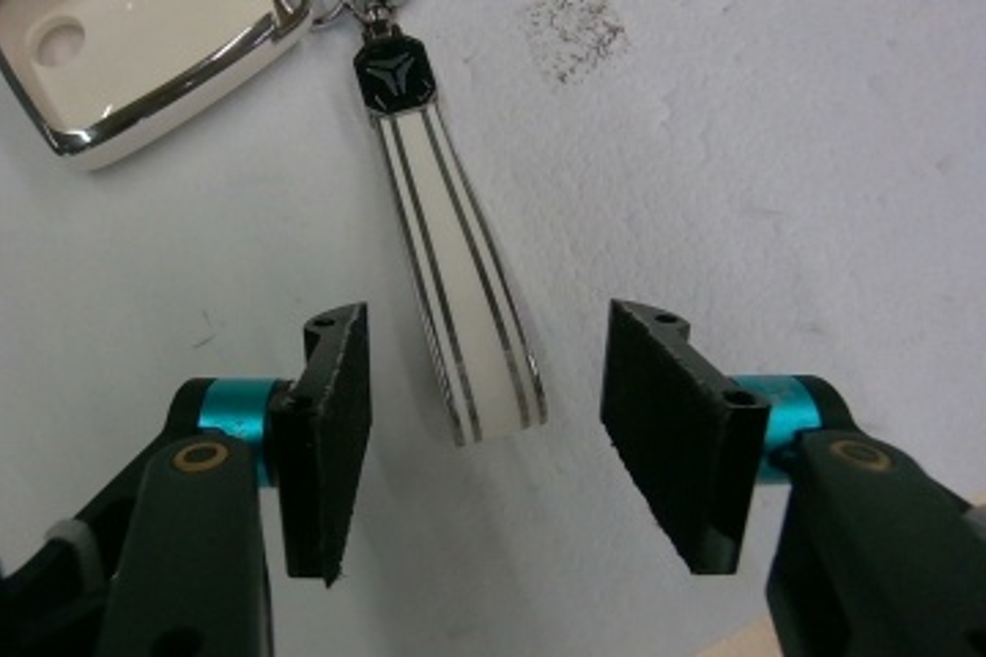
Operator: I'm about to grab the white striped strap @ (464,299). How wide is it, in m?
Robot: Somewhere near 0.017 m.
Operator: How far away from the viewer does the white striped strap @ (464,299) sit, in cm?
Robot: It's about 11.9 cm away.
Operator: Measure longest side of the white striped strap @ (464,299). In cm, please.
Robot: It comes to about 7.1 cm.
